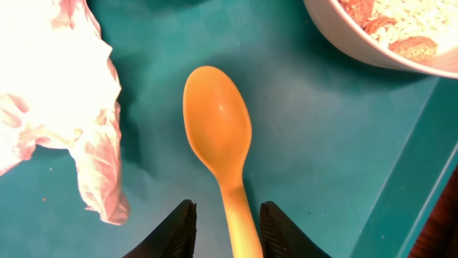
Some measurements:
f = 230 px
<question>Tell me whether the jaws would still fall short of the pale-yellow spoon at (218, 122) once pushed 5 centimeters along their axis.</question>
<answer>No</answer>
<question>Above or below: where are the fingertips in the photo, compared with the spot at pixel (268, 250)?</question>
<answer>Above</answer>
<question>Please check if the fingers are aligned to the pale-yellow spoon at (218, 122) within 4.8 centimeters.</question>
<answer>Yes</answer>
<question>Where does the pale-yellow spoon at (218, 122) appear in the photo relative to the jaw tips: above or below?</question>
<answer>Above</answer>
